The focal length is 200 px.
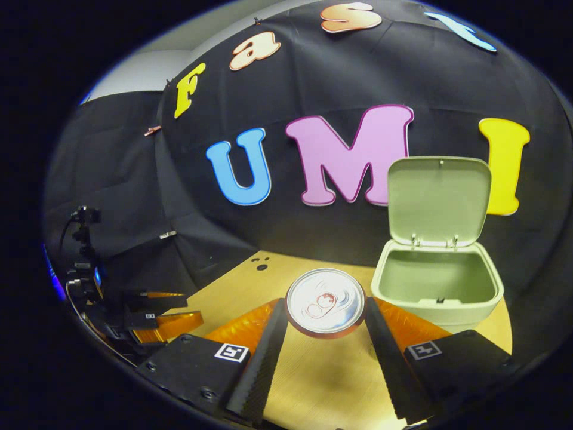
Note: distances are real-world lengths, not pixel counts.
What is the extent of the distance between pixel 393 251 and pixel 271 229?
0.513m

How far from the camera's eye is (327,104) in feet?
1.342

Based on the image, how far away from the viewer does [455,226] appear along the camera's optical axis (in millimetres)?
245

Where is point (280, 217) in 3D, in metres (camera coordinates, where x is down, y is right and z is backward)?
(0.008, -0.021, -0.701)

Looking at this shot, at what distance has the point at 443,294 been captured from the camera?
31.2 centimetres

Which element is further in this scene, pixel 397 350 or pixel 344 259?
pixel 344 259

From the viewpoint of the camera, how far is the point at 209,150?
2.261ft

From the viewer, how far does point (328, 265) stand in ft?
2.418

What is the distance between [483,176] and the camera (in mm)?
174

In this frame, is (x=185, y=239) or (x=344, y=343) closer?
(x=344, y=343)

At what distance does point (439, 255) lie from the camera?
11.32 inches

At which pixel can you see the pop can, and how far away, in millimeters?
(325,302), 118 millimeters

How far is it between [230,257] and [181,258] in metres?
0.289

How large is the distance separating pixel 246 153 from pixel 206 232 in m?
0.537

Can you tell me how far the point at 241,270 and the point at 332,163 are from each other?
0.641 m

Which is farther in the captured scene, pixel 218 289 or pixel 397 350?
pixel 218 289

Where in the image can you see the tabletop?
(324, 381)

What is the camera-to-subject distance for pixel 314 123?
452 mm

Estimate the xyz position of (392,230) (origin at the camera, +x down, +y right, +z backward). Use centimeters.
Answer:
(3.3, 20.2, -32.9)
